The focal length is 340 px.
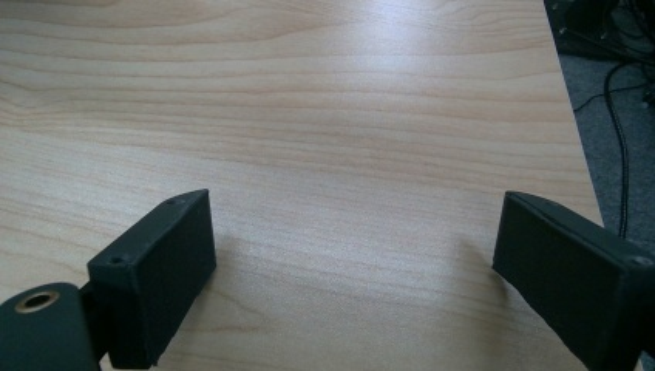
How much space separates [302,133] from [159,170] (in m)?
0.05

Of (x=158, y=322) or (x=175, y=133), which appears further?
(x=175, y=133)

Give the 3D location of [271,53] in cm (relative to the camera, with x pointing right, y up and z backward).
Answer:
(-2.4, 5.7, -14.5)

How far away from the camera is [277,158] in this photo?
0.394 feet

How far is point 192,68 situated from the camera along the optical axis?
139 mm

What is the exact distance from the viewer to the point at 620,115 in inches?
44.69

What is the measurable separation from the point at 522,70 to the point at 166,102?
15.1 centimetres

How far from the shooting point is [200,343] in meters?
0.09

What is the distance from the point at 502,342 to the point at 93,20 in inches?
8.03

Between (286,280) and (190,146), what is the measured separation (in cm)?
6.0

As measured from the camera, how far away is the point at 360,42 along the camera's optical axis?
151 mm

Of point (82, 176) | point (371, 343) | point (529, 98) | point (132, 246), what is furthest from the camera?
point (529, 98)

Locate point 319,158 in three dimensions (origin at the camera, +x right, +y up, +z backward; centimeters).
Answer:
(-0.3, 1.0, -12.1)

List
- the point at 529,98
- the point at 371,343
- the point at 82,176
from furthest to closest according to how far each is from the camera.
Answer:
the point at 529,98 > the point at 82,176 > the point at 371,343

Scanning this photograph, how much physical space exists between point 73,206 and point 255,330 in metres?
0.07

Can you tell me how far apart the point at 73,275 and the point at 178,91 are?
7.4 centimetres

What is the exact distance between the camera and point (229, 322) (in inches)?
3.70

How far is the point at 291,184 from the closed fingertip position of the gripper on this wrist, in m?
0.02

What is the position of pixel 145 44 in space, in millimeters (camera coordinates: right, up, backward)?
(-79, 61, -145)

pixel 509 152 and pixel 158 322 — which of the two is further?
pixel 509 152

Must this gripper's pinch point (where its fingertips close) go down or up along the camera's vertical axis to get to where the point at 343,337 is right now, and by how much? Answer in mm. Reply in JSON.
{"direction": "down", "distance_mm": 36}

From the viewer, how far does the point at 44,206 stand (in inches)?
4.25

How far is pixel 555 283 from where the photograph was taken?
0.07 metres

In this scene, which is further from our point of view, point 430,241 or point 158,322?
point 430,241

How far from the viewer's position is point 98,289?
0.191 ft

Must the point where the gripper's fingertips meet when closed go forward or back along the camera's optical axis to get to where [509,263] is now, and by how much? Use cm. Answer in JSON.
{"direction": "back", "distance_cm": 2.7}

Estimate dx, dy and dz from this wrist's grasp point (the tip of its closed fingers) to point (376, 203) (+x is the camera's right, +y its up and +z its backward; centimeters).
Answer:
(0.8, 0.0, -0.1)
